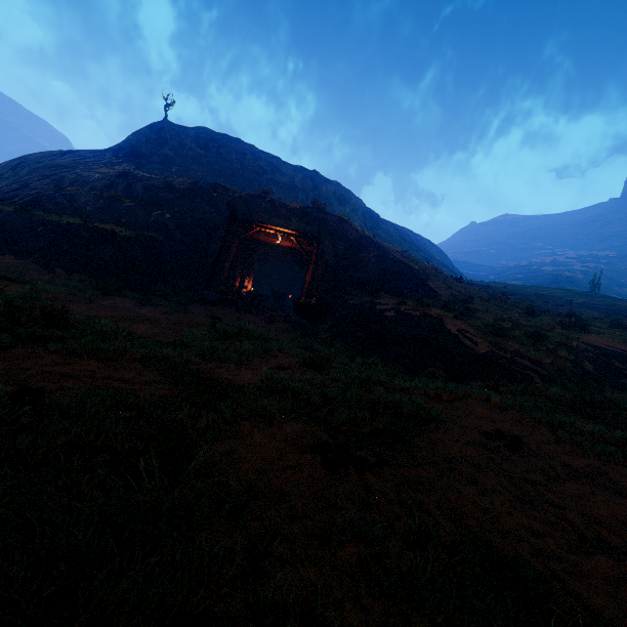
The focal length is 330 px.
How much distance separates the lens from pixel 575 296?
44984mm

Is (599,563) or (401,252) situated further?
(401,252)

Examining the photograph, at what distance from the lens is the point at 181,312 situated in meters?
11.7

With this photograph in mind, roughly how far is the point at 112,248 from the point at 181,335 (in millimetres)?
9281

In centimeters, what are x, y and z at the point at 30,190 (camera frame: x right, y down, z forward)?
(-1965, -856, 2261)

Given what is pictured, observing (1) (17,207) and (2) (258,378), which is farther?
(1) (17,207)

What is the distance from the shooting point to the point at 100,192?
22.8m

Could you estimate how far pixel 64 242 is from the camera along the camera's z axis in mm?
13797

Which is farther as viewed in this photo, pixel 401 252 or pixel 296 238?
pixel 401 252

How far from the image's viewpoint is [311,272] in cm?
1727

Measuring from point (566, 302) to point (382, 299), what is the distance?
34.2 metres

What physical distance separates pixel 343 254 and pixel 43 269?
14.6 m

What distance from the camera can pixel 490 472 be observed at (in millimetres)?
3502

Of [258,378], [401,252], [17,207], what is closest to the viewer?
[258,378]

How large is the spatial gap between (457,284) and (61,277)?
76.9 ft

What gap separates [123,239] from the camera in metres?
15.1

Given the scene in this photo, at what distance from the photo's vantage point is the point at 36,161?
34.8 metres

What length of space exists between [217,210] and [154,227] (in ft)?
13.8

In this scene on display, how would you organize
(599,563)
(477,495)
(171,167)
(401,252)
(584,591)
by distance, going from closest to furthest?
(584,591) < (599,563) < (477,495) < (401,252) < (171,167)

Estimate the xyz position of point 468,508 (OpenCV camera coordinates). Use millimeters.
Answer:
(1277, 1605, 2708)

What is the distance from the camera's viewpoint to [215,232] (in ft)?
66.6

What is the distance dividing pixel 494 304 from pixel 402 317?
1067cm

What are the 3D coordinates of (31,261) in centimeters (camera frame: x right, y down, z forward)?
(-1062, -195, 1228)
